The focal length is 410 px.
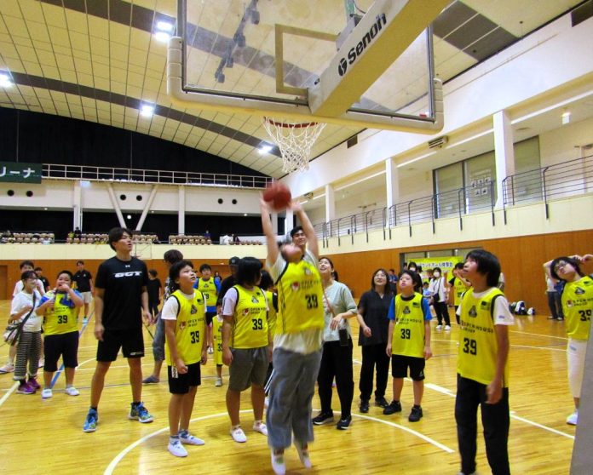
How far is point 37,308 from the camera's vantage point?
15.8 feet

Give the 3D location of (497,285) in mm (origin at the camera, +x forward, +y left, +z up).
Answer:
(2799, -1365, -328)

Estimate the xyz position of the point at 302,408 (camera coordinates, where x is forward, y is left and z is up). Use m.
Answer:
(2.80, -0.04, -1.16)

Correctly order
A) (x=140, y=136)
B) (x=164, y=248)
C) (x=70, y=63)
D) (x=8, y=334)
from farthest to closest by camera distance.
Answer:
1. (x=140, y=136)
2. (x=164, y=248)
3. (x=70, y=63)
4. (x=8, y=334)

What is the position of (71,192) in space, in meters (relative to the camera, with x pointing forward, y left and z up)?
(24.84, 13.56, 2.70)

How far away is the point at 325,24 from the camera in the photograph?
4.66 m

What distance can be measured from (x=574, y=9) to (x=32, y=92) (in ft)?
80.5

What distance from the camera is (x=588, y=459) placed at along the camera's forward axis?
5.20 ft

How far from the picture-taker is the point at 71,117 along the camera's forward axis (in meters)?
26.0

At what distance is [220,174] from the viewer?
93.0ft

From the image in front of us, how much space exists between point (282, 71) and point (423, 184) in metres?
16.4

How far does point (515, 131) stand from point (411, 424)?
13268mm

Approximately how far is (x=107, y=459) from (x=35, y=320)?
2855mm

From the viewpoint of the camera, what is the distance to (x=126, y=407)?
4551 mm

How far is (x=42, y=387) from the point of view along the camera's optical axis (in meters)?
5.31

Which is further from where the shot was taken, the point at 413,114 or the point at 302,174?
the point at 302,174

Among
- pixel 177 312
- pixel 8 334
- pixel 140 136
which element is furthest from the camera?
pixel 140 136

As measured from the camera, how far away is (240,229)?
29766 mm

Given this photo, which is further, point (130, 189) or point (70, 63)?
point (130, 189)

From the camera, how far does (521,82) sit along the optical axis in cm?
1238

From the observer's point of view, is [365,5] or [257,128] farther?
[257,128]

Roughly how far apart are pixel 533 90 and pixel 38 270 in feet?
45.0

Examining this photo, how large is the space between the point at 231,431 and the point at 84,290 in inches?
359
